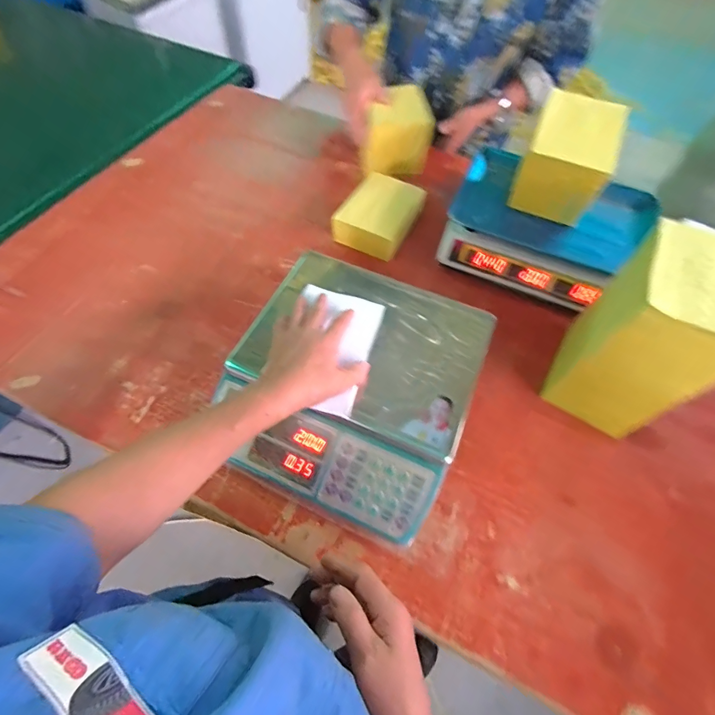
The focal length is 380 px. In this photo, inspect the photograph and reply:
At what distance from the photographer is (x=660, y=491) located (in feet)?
1.67

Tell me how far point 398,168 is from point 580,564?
0.76 m

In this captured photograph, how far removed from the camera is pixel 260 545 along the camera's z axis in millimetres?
1220

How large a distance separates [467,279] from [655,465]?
1.311 feet

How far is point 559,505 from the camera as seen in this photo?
1.617 feet

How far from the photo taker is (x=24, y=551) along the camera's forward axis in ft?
0.81

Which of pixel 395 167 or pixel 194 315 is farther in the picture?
pixel 395 167

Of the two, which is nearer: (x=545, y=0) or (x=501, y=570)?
(x=501, y=570)

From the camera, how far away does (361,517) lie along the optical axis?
445 mm

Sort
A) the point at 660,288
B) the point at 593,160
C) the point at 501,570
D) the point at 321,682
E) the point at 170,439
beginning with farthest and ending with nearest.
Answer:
1. the point at 593,160
2. the point at 501,570
3. the point at 660,288
4. the point at 170,439
5. the point at 321,682

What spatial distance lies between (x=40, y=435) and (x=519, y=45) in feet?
5.97

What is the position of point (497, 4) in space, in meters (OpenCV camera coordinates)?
(0.278, -0.703, 0.752)

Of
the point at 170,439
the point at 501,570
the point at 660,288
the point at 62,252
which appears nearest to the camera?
the point at 170,439

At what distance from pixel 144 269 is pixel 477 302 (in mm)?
586

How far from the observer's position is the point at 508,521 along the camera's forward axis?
0.48m

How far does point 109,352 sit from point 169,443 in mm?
342

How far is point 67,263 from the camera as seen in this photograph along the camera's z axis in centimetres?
68.0

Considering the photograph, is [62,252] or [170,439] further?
[62,252]

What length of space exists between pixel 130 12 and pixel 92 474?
1990 millimetres

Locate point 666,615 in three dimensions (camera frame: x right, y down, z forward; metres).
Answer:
(0.351, 0.293, 0.429)

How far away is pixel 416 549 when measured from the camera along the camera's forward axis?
1.520 feet

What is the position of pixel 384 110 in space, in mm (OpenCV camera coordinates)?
(53, -484, 741)

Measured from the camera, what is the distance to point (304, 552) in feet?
1.51
